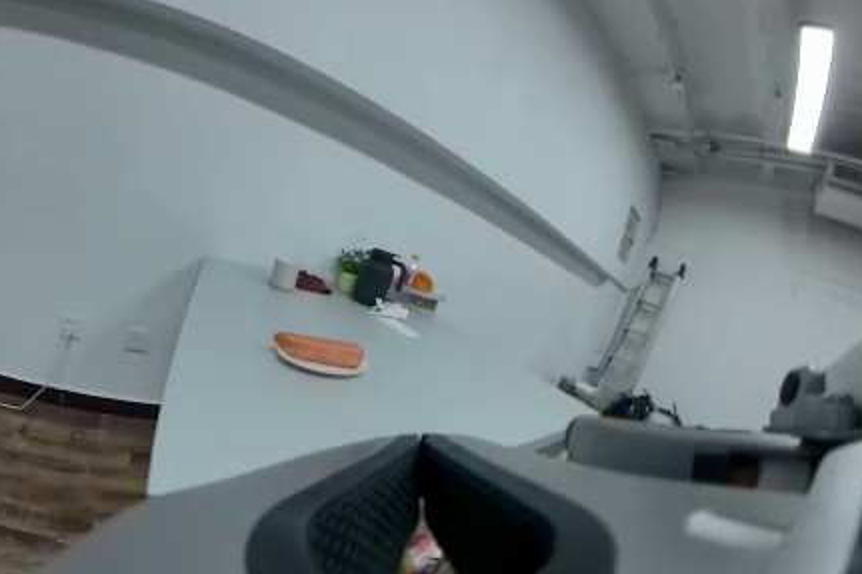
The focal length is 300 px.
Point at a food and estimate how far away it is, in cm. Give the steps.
Position in the image: (321, 353)
Edge pixels: (275, 342), (362, 358)
Size in pixels = sqrt((362 - 275)^2 + (358 - 342)^2) = 88 px
Actual size ≈ 15.8 cm
Distance from the camera = focal length * actual size / size in pixels = 300 * 15.8 / 88 = 53.9 cm
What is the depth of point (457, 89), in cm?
113.2
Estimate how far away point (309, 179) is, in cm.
105.8
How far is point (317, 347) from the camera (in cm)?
51.6
